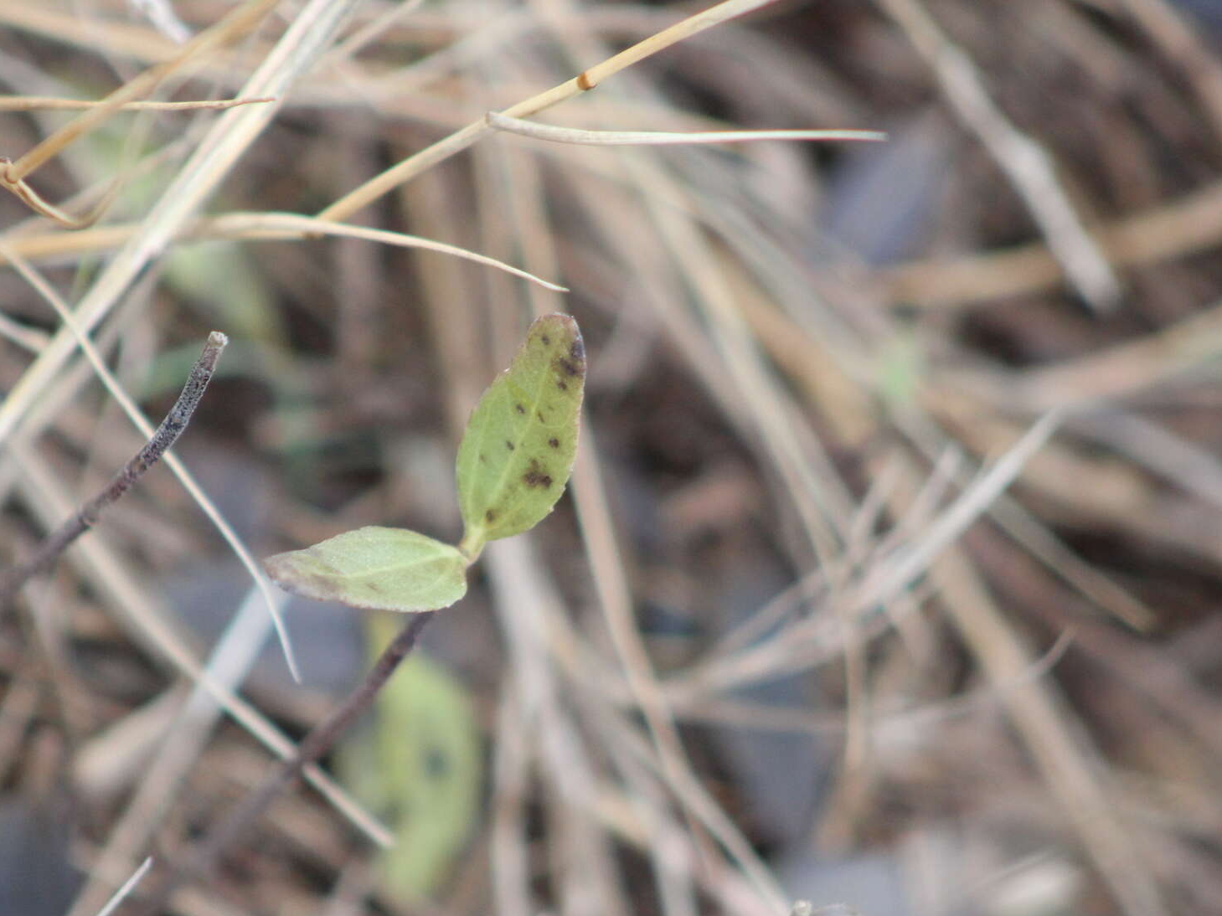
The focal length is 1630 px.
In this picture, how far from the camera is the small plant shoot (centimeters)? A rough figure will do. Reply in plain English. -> Its depth is about 19 cm.
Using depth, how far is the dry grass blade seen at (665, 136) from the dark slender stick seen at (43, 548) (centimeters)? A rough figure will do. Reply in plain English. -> Straight line: 9 cm.
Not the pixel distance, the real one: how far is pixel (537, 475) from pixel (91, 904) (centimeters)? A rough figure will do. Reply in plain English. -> That's roughly 12 cm.
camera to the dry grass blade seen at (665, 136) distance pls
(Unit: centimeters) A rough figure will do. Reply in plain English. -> Looks like 20 cm.
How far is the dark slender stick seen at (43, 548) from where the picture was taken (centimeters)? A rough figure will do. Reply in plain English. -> 20 cm or so.
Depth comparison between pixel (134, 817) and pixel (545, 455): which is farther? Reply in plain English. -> It's pixel (134, 817).
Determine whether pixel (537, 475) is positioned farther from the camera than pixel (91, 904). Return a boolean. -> False
